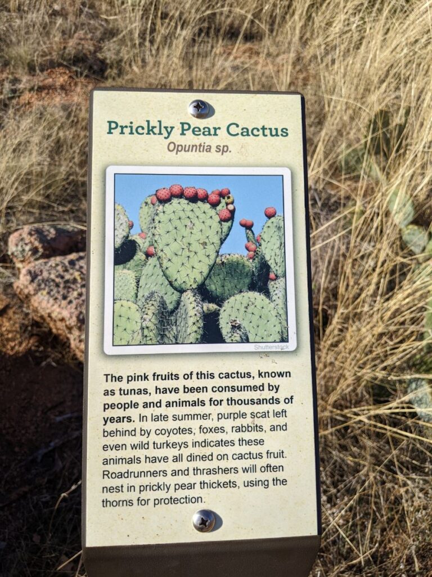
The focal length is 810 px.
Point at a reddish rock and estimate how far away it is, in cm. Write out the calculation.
Location: (57, 296)
Edges: (44, 260), (80, 359)
Size in pixels = sqrt((80 - 44)^2 + (359 - 260)^2) = 105 px
Real size: about 14.5 cm
Depth = focal length * real size / size in pixels = 810 * 14.5 / 105 = 111.9 cm
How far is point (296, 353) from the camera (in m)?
0.819
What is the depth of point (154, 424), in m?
0.796
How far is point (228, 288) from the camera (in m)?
0.819
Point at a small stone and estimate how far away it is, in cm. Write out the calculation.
Location: (44, 242)
Edges: (8, 248), (85, 235)
Size in pixels = sqrt((85 - 8)^2 + (248 - 235)^2) = 78 px
Real size: about 11.4 cm
Depth = focal length * real size / size in pixels = 810 * 11.4 / 78 = 118.4 cm
